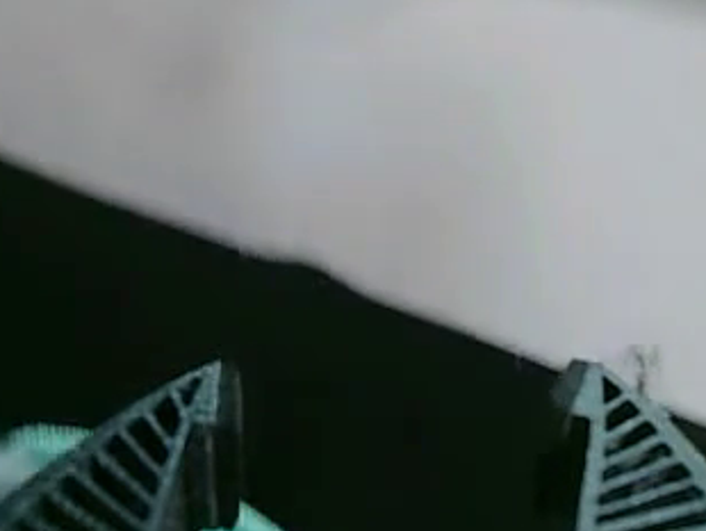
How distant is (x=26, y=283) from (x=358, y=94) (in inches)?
9.86

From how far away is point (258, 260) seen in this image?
662mm

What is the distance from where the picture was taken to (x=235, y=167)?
61.0cm

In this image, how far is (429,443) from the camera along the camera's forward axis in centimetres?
54.6

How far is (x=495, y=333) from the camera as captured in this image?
1.958 feet

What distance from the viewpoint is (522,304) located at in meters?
0.573

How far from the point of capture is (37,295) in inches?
24.70

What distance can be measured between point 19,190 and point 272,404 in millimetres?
275

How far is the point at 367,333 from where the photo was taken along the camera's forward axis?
61.1cm

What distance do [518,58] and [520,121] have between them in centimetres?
3.3

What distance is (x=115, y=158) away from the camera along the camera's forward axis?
65.4 cm

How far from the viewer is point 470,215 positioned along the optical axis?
21.71 inches

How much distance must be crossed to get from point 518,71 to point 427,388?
0.612ft

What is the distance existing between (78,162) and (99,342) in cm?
14.4

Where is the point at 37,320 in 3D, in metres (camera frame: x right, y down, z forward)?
(-0.188, 0.033, 0.609)

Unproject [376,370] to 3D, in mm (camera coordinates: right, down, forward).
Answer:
(13, 59, 586)

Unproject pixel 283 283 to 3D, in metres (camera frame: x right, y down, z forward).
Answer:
(-0.043, 0.011, 0.644)

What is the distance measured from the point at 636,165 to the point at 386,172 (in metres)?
0.133
